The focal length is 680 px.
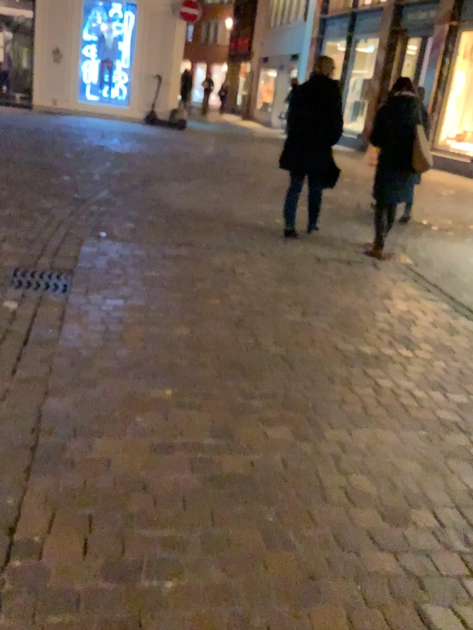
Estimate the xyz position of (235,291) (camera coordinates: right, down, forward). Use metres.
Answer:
(-0.01, -0.15, 4.53)

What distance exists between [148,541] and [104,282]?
8.63ft

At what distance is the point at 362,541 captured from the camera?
214 cm

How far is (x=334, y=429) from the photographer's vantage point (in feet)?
9.37

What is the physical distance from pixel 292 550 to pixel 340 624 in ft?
1.02

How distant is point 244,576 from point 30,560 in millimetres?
607

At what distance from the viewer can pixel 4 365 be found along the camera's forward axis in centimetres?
308

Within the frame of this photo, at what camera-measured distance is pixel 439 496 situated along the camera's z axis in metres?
2.46

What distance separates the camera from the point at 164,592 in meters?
1.82

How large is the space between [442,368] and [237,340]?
3.67ft

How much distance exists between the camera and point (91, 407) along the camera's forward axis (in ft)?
9.18

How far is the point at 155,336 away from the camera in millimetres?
3623

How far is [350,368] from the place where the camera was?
3525 millimetres

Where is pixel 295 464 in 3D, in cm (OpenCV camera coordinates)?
(22, 56, 255)

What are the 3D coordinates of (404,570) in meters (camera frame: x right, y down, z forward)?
(0.50, 0.76, 2.03)

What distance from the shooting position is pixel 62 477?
229 cm

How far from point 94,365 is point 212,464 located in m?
0.97
